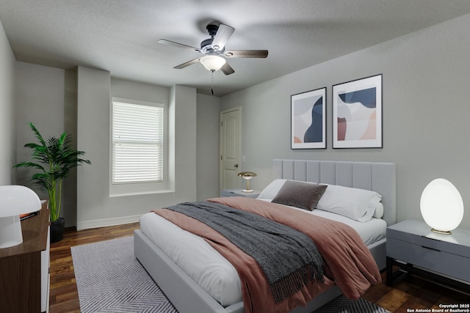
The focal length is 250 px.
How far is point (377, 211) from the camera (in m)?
2.832
